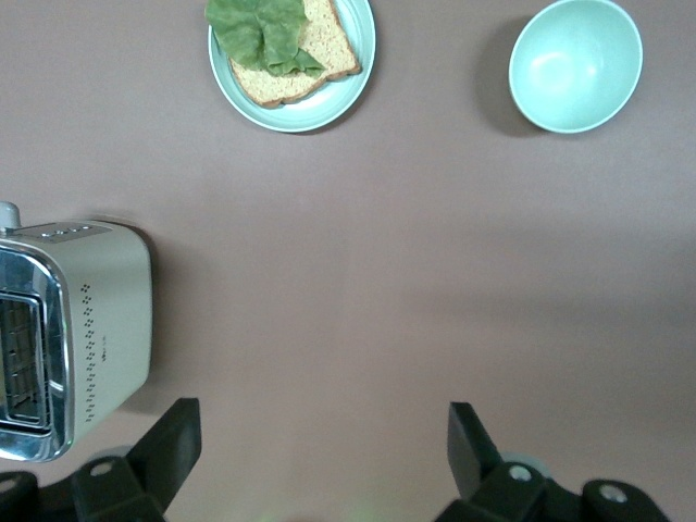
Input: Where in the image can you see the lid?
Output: not in frame
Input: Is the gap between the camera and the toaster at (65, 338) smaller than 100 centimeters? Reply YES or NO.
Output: YES
